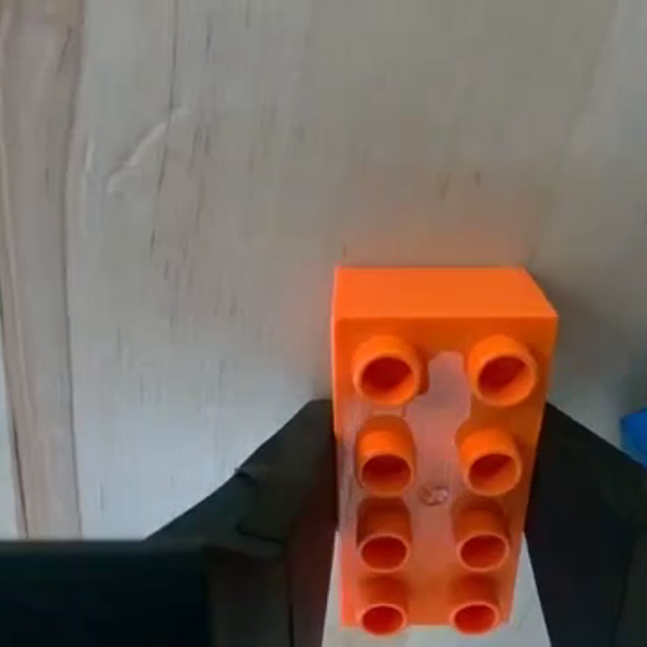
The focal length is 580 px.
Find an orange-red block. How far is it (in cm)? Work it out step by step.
Pixel: (439, 329)
Edges: (338, 452), (534, 452)
Apparent size = 534 - 338 = 196 px
Real size ≈ 2.9 cm
Distance = focal length * real size / apparent size = 580 * 2.9 / 196 = 8.6 cm
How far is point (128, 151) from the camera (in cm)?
8.8
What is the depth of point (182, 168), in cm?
9.0
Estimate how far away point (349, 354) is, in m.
0.080
